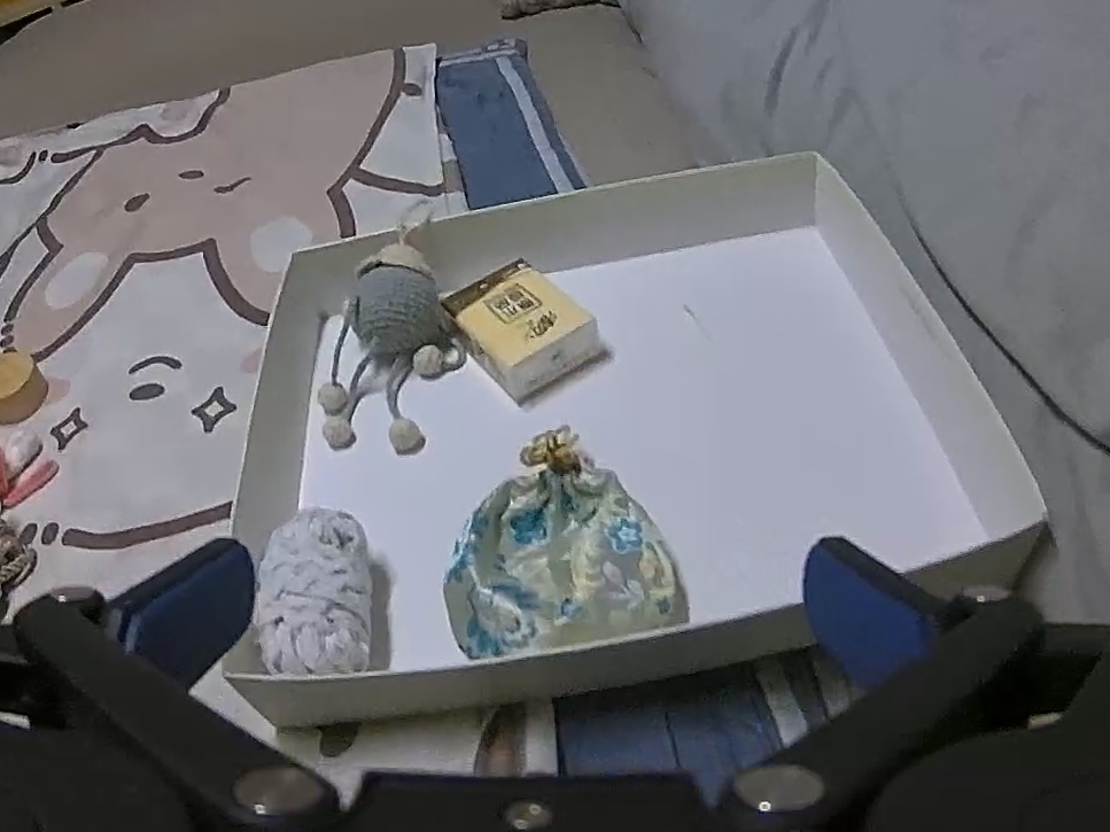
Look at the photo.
Input: Edge to edge, how wide is the yellow box near (x=527, y=332)?
a) 0.057 meters b) 0.125 meters
Output: a
Input: Judging from the image, how far is the white tray near (x=782, y=395) from the yellow box near (x=527, y=332)?
a) 0.130 meters b) 0.020 meters c) 0.070 meters d) 0.038 meters
Output: a
Input: At what distance from the camera does the grey crocheted doll appear?
a) 0.634 meters b) 0.441 meters
Output: b
